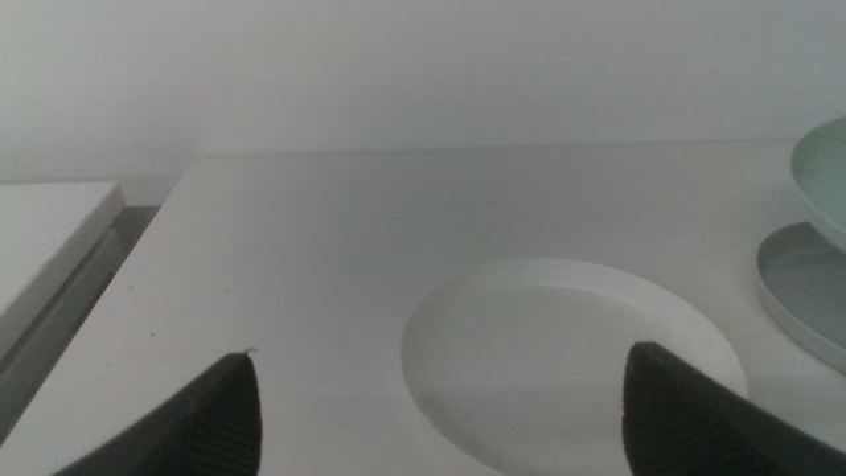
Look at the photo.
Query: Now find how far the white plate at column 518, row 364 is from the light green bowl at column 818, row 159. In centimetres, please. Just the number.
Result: 25.4
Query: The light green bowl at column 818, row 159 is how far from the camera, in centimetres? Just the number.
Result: 40.9
